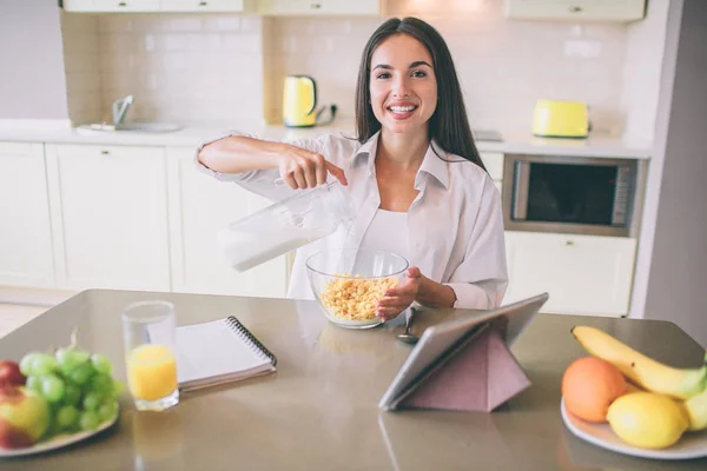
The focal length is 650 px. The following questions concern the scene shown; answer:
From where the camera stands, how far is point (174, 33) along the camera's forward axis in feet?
11.8

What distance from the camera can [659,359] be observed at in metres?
1.12

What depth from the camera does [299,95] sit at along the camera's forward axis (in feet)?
10.9

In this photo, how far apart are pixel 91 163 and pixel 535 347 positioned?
2646 millimetres

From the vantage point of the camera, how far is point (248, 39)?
3.52m

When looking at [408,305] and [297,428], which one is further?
[408,305]

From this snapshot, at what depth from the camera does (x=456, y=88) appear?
1634mm

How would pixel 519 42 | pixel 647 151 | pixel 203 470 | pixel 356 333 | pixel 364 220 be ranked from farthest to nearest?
pixel 519 42
pixel 647 151
pixel 364 220
pixel 356 333
pixel 203 470

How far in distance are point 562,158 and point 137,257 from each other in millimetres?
2113

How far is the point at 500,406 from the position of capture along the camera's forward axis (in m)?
0.95

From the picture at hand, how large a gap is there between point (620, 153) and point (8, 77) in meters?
3.09

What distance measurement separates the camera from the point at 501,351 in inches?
37.9

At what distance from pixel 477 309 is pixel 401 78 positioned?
22.5 inches

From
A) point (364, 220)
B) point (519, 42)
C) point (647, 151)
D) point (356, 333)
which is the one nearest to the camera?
point (356, 333)

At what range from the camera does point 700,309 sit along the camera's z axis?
3000 mm

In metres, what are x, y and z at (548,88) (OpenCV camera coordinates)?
(1.04, -0.78, 3.48)

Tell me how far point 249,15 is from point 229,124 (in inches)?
23.1

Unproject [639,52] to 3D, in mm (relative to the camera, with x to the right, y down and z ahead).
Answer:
(1398, -896, 3193)

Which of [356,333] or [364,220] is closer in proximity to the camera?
[356,333]

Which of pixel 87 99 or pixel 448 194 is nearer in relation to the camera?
pixel 448 194

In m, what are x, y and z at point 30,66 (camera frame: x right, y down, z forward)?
(-1.68, -0.88, 3.40)

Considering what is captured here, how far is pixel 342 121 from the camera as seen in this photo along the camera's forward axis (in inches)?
142

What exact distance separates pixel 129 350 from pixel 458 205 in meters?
0.93
